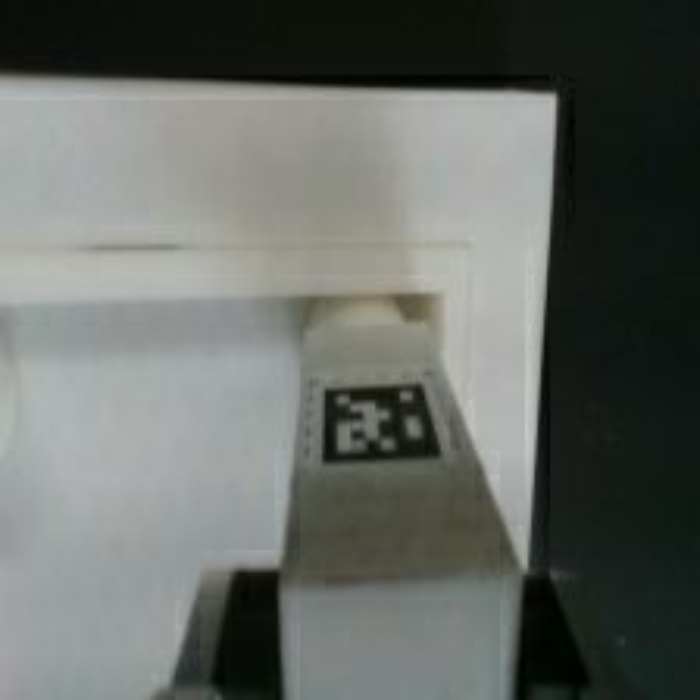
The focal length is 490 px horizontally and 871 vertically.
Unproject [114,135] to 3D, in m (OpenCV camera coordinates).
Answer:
(-0.055, -0.027, 0.113)

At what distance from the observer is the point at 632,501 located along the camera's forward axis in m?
0.179

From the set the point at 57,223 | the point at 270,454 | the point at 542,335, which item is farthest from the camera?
the point at 270,454

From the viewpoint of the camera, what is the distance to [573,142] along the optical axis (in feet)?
0.507

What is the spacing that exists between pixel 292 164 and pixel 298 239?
10mm

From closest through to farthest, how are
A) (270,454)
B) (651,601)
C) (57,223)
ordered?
(57,223)
(270,454)
(651,601)

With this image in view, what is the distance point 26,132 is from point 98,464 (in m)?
0.064

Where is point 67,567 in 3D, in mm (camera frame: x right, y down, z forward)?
(-91, 40, 157)

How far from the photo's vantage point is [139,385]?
15.0 cm

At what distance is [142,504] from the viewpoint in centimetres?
15.7

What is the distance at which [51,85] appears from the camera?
0.362 feet

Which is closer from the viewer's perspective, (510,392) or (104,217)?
(104,217)

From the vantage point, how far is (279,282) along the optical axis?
4.90 inches

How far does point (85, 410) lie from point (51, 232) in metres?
0.044

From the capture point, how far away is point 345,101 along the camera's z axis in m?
0.119

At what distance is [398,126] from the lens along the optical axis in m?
0.122

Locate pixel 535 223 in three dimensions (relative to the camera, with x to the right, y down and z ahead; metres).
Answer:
(0.048, -0.018, 0.131)

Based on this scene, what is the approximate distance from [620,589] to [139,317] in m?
0.176

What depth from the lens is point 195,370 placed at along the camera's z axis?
0.498 ft

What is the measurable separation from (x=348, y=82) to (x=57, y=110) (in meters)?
0.074

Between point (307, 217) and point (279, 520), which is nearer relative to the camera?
point (307, 217)

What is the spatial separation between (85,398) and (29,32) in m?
0.059

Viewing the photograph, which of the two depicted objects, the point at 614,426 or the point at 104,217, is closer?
the point at 104,217
